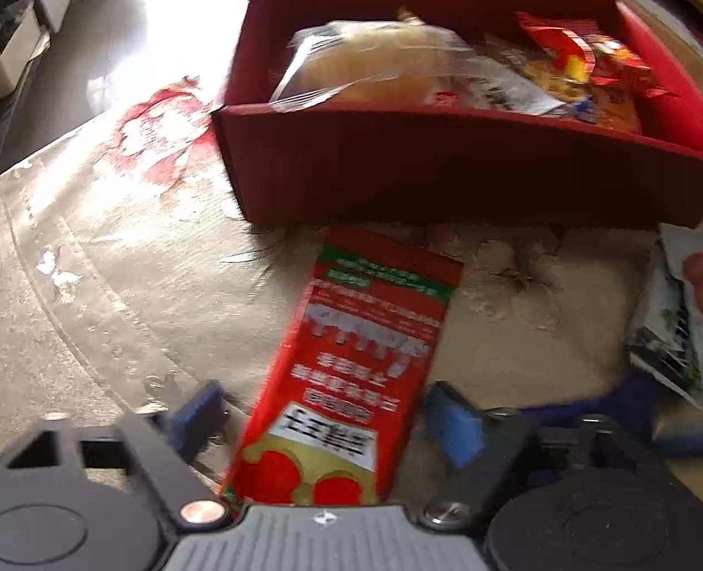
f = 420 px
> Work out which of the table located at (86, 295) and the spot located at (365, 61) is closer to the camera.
the spot located at (365, 61)
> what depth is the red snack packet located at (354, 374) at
152 mm
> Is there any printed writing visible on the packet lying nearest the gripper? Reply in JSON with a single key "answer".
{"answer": "yes"}
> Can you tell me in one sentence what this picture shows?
A robot gripper with its jaws apart is positioned near a red packet with white printed text on a patterned, shiny tabletop, with a dark red box of wrapped items behind it and another packet off to the right.
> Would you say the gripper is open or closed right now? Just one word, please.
Open
